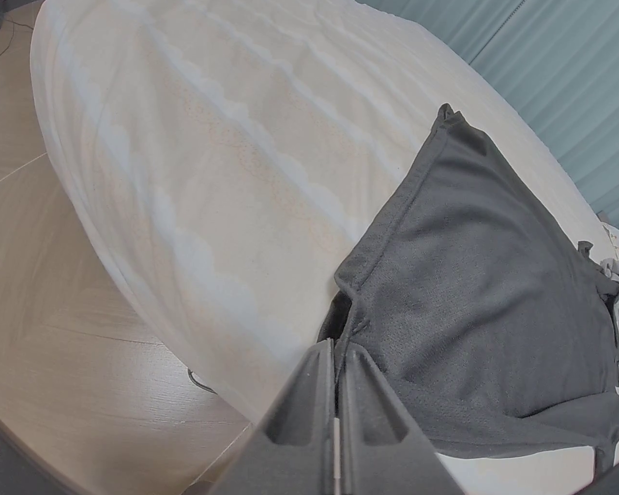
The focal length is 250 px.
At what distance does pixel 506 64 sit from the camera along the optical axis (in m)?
0.92

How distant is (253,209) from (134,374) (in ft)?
1.56

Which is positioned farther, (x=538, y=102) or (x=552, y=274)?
(x=538, y=102)

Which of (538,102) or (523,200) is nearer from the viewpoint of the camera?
(523,200)

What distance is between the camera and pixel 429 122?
262 mm

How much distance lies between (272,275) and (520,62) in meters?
1.73

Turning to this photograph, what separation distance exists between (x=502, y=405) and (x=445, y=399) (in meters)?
0.06

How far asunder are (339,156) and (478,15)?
1668 millimetres

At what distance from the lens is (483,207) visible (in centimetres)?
20.3

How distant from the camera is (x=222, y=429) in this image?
414 mm

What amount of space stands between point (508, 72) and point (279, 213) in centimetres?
169.1

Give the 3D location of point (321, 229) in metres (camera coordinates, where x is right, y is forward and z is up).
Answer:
(0.007, 0.140, 0.010)

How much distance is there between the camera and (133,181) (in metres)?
0.12

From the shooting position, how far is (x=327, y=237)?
5.48 inches

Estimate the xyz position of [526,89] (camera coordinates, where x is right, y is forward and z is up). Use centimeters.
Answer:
(122.0, 93.2, 87.9)

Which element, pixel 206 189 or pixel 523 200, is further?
pixel 523 200

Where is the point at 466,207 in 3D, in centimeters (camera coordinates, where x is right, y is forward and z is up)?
(13.6, 19.1, 3.3)

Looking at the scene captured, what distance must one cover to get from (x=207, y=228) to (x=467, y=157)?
269mm

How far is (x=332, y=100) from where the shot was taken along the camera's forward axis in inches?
7.83

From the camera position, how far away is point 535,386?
0.466 feet

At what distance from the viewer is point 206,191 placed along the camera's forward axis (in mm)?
124

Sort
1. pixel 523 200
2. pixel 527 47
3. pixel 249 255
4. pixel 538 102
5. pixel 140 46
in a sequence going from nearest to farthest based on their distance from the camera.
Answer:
pixel 249 255, pixel 140 46, pixel 523 200, pixel 527 47, pixel 538 102

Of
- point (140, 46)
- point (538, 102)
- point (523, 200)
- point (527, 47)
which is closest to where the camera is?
point (140, 46)
